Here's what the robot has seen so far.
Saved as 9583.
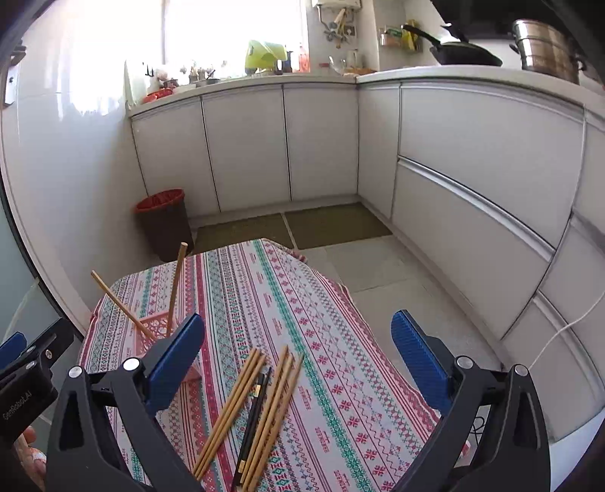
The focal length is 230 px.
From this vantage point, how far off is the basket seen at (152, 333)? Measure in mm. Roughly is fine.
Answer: 294
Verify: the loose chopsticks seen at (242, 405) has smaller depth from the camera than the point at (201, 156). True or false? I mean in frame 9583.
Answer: True
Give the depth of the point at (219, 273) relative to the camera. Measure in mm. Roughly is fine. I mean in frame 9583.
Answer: 527
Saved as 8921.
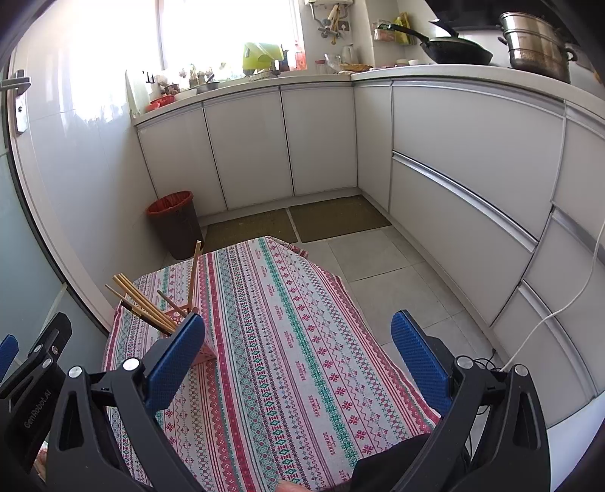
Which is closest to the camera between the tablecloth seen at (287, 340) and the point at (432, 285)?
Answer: tablecloth seen at (287, 340)
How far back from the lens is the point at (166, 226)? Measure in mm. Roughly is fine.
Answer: 1009
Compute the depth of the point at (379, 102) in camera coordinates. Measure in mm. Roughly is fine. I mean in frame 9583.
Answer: 869
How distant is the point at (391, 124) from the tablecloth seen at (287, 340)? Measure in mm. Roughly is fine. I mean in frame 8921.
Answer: 928
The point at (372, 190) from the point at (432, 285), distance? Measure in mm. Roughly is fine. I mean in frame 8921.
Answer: 643
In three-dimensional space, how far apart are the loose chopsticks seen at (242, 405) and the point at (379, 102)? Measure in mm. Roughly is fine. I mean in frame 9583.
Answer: 1167
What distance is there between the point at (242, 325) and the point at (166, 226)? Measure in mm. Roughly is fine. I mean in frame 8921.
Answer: 809
